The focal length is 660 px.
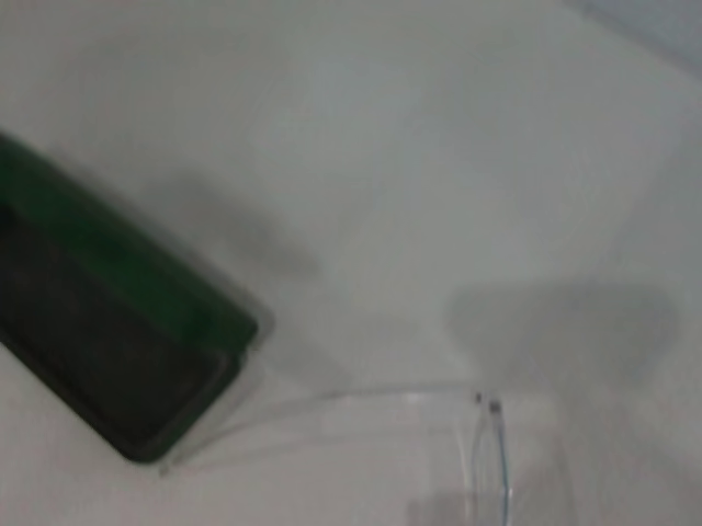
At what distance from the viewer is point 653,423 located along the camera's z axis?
30.1 centimetres

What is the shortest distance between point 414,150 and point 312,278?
0.094 m

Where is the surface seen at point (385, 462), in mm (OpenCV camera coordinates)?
(12, 87, 293)

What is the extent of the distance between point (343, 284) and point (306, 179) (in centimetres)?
6.5

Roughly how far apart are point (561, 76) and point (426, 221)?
12.5 cm

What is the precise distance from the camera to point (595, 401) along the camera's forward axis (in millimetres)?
306

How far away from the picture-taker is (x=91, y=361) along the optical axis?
11.89 inches

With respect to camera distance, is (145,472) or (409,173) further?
(409,173)

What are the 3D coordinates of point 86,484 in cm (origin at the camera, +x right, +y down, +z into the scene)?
(-11.7, 9.5, 28.8)

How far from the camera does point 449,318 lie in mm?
322

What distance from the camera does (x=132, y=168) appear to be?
14.06 inches

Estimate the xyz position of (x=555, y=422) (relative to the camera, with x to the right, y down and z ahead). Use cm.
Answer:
(8.9, 7.1, 30.1)

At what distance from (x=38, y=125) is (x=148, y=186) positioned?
7.3 cm

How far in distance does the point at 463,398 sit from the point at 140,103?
23.8 cm

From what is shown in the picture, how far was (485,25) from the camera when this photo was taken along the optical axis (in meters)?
0.400

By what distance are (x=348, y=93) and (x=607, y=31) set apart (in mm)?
160

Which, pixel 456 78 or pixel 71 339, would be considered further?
pixel 456 78

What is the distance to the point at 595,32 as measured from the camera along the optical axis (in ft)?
1.307

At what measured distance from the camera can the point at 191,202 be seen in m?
0.349

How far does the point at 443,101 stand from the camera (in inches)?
14.84

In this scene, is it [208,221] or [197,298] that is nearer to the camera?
[197,298]
